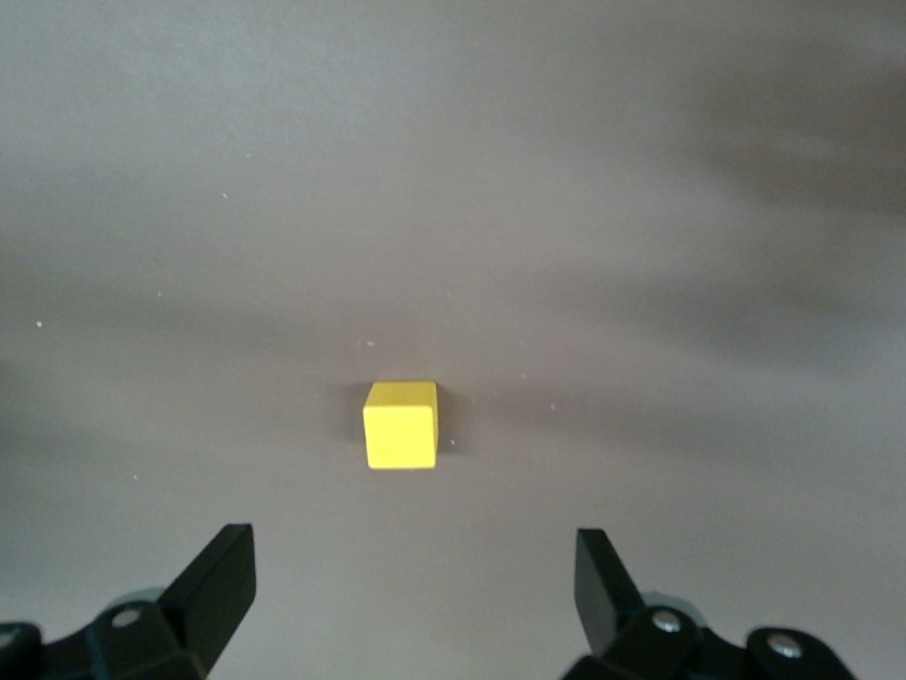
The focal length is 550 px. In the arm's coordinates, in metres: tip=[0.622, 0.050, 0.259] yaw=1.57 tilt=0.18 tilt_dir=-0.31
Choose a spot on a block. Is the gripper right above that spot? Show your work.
Block: pixel (401, 410)
Spot straight below the gripper: (457, 322)
Error right in the image ≈ -0.038 m
Error up in the image ≈ -0.051 m
Image right, in the arm's axes = (cos(yaw), sin(yaw)) = (cos(1.57), sin(1.57)) = (0.001, 1.000)
Image up, in the arm's axes = (-sin(yaw), cos(yaw)) = (-1.000, 0.001)
Move = error right · image right + error up · image up = -0.038 · (0.001, 1.000) + (-0.051) · (-1.000, 0.001) = (0.051, -0.038) m
Goal = tip + move = (0.622, 0.050) + (0.051, -0.038) = (0.673, 0.012) m
Length of the move = √(0.051² + (-0.038)²) = 0.064 m
Lined up (within 0.02 m)? 0.064 ≥ 0.02, so no
